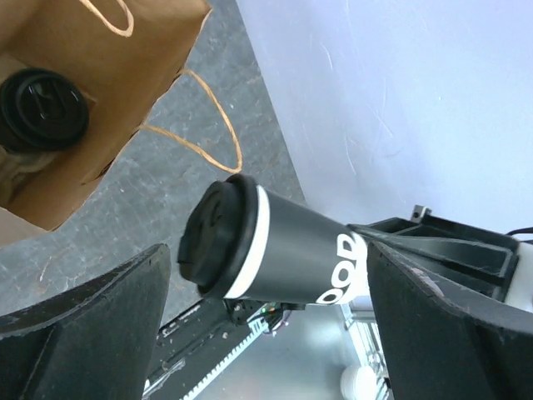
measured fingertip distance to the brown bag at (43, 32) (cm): 43.0
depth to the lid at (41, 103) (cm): 39.4
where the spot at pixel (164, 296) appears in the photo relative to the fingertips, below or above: below
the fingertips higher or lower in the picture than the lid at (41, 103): lower
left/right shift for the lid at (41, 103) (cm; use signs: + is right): -25.1
